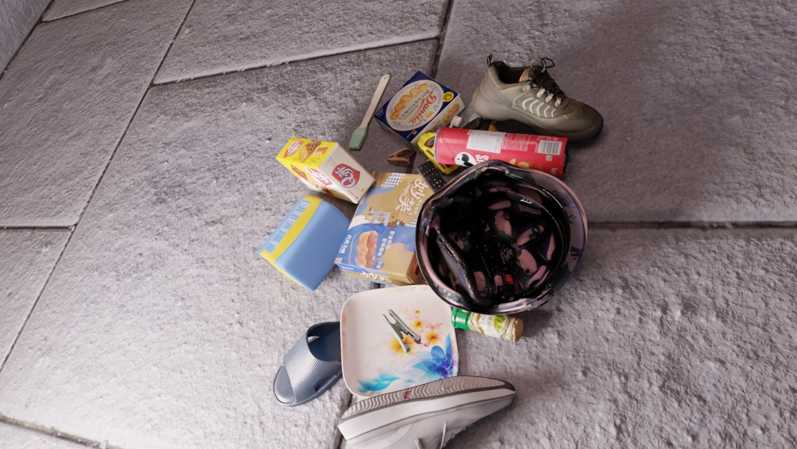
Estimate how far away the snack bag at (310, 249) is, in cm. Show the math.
Edges: (336, 208), (283, 274)
True span across the view ≈ 17.0 cm
Span in the image = √((336 − 283)² + (274 − 208)²) = 85 px
Focal length ≈ 570 px
Distance from the camera = focal length × true span ÷ span in the image = 570 × 17.0 ÷ 85 = 114.0 cm
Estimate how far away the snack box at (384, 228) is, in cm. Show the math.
Edges: (392, 172), (378, 283)
True span across the view ≈ 20.5 cm
Span in the image = √((392 − 378)² + (283 − 172)²) = 112 px
Distance from the camera = focal length × true span ÷ span in the image = 570 × 20.5 ÷ 112 = 104.3 cm
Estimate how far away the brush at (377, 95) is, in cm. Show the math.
Edges: (389, 74), (351, 150)
True span across the view ≈ 19.1 cm
Span in the image = √((389 − 351)² + (150 − 74)²) = 85 px
Distance from the camera = focal length × true span ÷ span in the image = 570 × 19.1 ÷ 85 = 128.1 cm
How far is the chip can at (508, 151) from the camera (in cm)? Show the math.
Edges: (433, 144), (565, 159)
True span across the view ≈ 23.9 cm
Span in the image = √((565 − 433)² + (159 − 144)²) = 133 px
Distance from the camera = focal length × true span ÷ span in the image = 570 × 23.9 ÷ 133 = 102.4 cm
